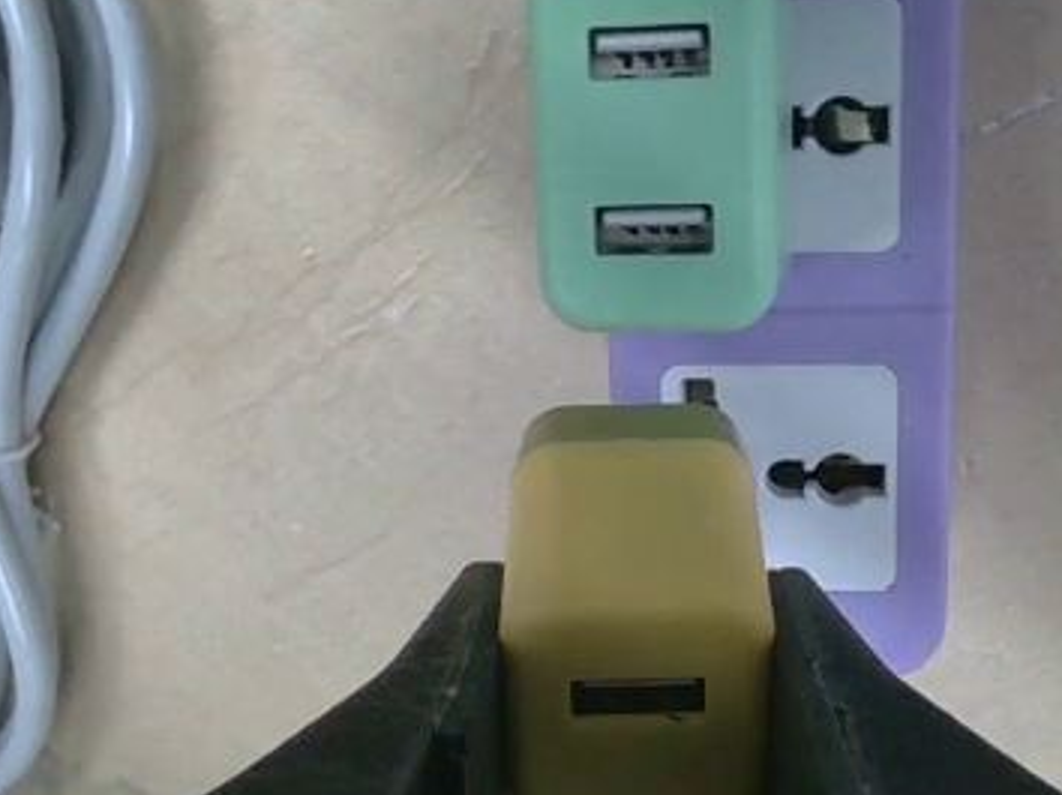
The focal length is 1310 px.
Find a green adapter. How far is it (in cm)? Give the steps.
Position in the image: (655, 10)
Edges: (535, 135), (784, 135)
Size in the image = 784 - 535 = 249 px
Real size: about 2.6 cm
Depth = focal length * real size / size in the image = 1310 * 2.6 / 249 = 13.7 cm
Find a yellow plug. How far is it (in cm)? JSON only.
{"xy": [637, 610], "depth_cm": 11.6}
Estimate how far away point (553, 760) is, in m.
0.12
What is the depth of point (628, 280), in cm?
14.1
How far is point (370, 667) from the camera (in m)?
0.24
